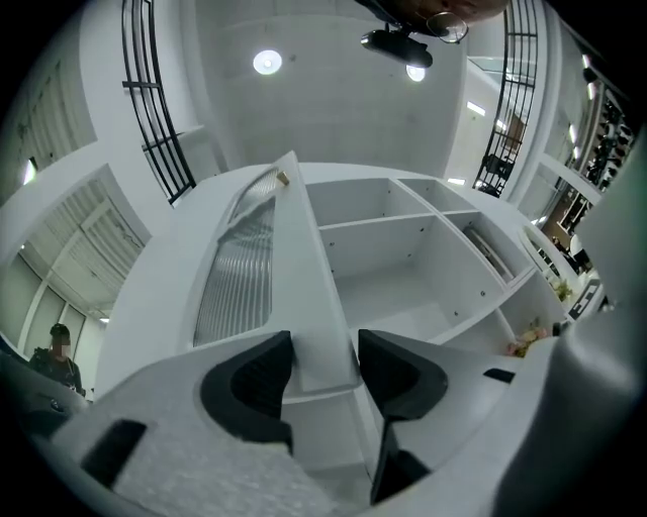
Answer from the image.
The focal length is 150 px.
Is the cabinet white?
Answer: Yes, the cabinet is white.
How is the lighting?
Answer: Bright indoor lighting
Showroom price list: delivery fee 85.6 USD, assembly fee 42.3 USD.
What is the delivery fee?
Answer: 85.6 USD
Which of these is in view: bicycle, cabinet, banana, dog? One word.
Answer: Cabinet
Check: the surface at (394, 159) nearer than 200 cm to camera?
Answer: no
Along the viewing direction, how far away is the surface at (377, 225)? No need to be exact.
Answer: Close to 41 cm.
